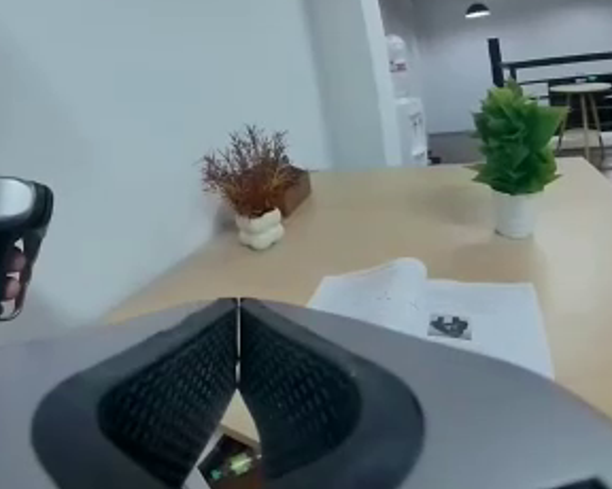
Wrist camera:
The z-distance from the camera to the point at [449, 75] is 488 centimetres.
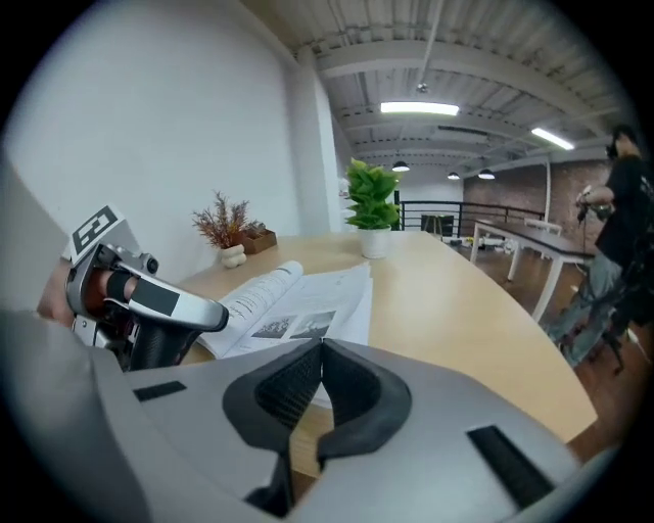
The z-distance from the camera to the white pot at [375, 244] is 45 centimetres.
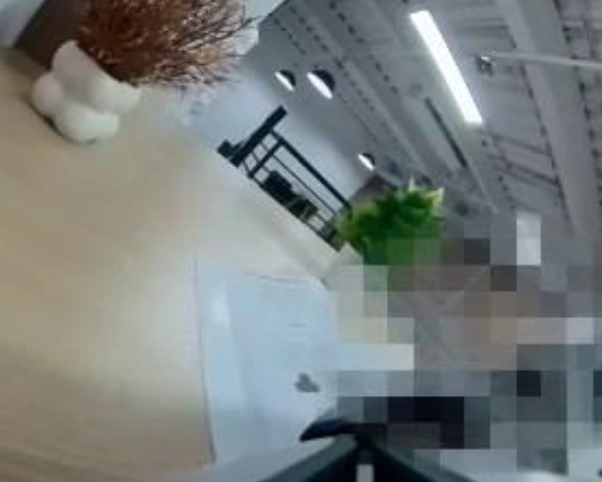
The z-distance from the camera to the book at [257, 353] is 27 centimetres.
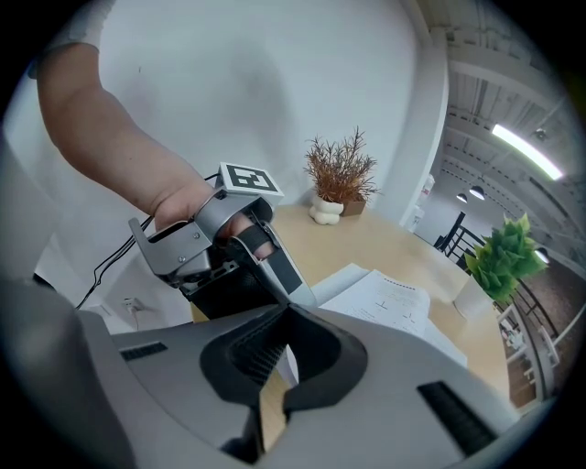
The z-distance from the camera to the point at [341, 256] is 32 centimetres.
